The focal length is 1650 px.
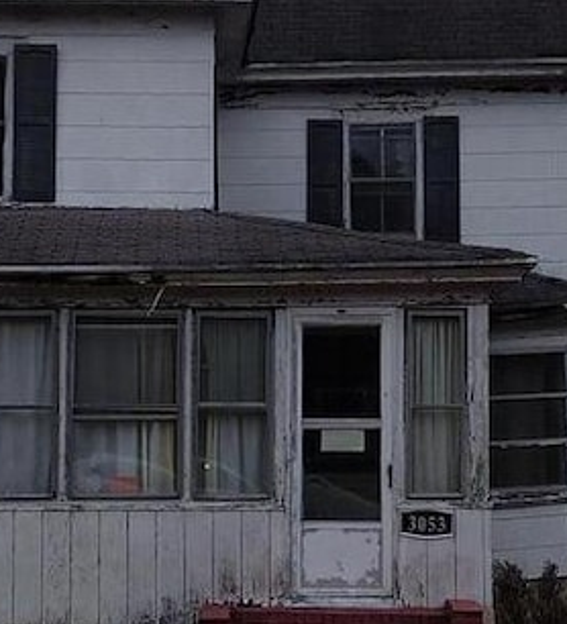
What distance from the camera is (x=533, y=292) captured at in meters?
15.1

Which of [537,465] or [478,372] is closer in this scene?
[478,372]

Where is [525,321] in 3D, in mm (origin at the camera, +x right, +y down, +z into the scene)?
(2203, 83, 15068)

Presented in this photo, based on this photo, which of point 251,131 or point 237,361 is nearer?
point 237,361

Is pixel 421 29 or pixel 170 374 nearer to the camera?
pixel 170 374

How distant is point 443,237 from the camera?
1646 cm

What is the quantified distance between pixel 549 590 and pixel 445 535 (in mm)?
2244

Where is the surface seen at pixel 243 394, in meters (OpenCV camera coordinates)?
(-0.31, 0.65, 12.94)

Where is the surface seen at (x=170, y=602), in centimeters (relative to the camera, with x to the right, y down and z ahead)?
(-87, 222, 1261)

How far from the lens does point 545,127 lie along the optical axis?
659 inches

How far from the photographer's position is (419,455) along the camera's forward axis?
42.3ft

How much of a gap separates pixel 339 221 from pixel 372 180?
1.91 feet

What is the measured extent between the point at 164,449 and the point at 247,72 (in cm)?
500

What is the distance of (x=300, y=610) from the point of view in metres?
12.6

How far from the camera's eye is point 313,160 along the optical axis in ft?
54.9

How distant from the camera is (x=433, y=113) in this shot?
16.8 m

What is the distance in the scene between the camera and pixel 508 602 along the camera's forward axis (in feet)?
45.5

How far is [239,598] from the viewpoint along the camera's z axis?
12638 millimetres

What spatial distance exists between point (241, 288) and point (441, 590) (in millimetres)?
2781

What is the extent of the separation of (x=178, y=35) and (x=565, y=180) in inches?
171

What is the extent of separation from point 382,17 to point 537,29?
161cm
